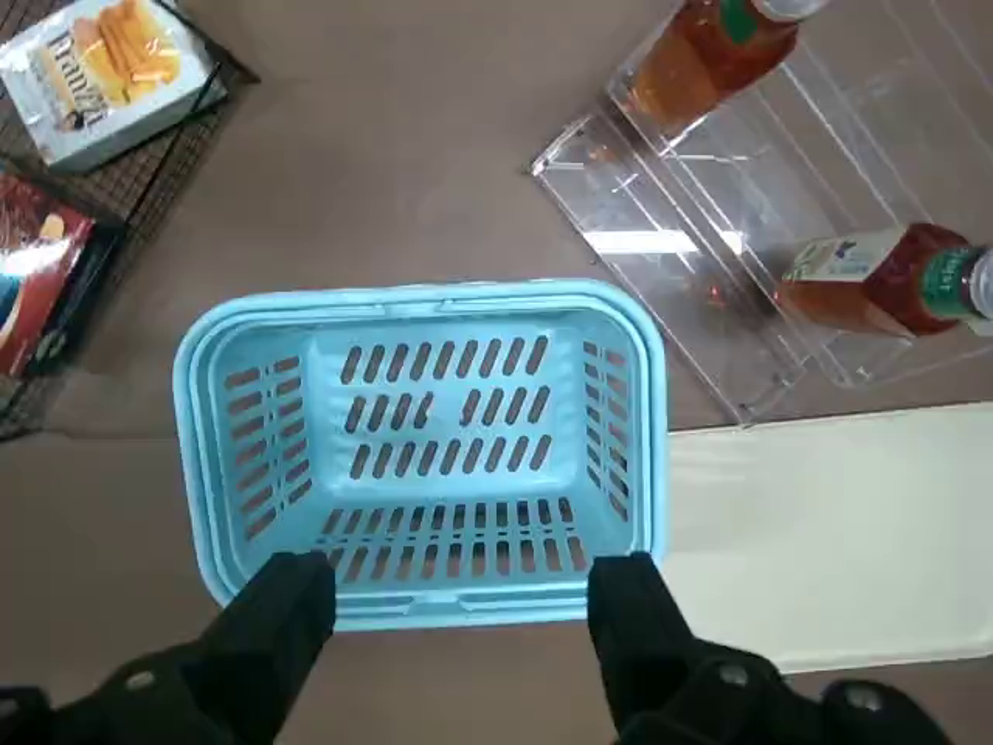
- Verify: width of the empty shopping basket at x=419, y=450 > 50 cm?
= no
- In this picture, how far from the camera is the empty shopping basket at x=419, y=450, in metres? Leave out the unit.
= 0.578
